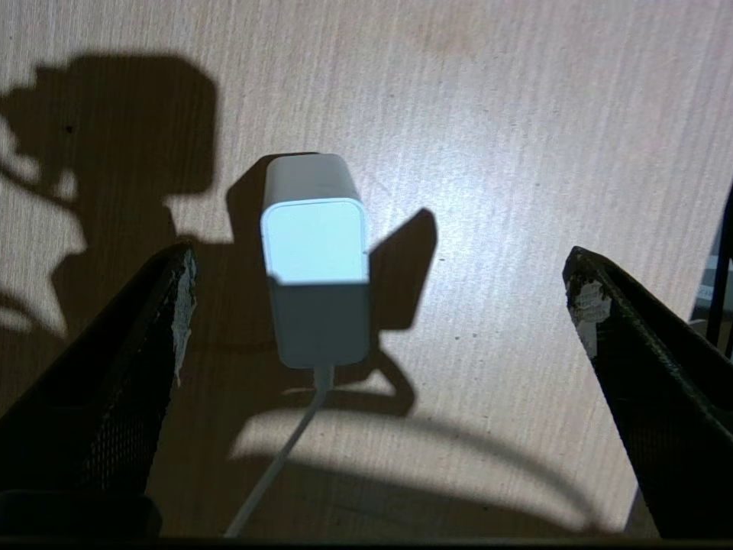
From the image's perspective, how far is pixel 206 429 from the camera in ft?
0.634

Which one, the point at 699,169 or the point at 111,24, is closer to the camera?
the point at 111,24

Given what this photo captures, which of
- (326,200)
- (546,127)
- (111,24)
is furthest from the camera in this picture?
(546,127)

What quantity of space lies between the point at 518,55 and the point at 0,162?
0.187 m

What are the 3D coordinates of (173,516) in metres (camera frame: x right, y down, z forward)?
(-0.080, 0.101, 0.199)

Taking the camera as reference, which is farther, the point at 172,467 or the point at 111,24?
the point at 172,467

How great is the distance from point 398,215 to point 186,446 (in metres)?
0.124

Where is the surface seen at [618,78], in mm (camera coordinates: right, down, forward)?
(92, -72, 185)

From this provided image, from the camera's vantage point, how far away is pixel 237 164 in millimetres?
175

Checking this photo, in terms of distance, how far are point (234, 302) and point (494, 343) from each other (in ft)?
0.340

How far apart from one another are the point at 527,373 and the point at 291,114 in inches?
5.39

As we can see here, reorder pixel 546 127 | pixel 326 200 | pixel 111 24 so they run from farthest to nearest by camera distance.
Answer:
pixel 546 127 > pixel 111 24 > pixel 326 200

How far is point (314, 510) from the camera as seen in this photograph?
207 mm

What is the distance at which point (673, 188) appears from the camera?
195mm

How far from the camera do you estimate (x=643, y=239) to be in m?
0.198

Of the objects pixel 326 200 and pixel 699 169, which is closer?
pixel 326 200

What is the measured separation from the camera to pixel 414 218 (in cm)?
18.6

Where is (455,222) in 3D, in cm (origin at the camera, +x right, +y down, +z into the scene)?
(3.3, -2.0, 18.8)

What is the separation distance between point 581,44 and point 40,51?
188mm

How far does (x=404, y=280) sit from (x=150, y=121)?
108 mm

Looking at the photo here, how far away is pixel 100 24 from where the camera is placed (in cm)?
16.0

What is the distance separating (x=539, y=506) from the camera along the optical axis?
0.713ft

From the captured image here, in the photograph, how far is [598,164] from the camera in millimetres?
190
